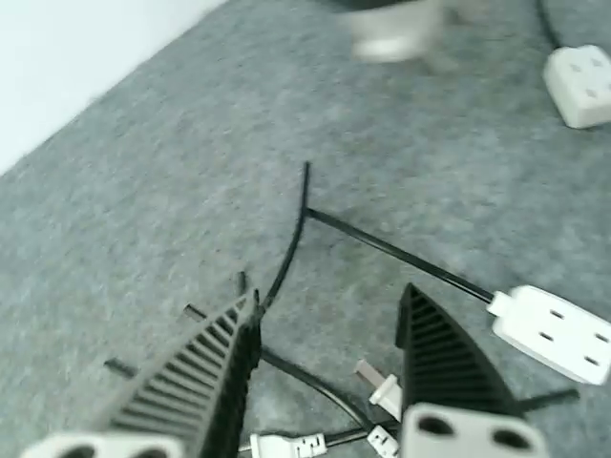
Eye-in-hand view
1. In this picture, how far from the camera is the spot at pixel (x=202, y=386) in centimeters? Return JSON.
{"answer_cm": 8.7}
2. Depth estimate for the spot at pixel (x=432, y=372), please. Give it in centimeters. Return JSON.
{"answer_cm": 9.4}
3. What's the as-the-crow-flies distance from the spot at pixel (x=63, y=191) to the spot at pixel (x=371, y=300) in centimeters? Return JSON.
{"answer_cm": 25.7}
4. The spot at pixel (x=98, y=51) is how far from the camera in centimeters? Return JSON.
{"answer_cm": 35.2}
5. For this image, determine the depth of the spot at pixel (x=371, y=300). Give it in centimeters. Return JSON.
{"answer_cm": 25.1}
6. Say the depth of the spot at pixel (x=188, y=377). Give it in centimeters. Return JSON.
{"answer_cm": 9.0}
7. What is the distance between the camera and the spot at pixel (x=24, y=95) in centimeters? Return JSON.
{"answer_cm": 33.9}
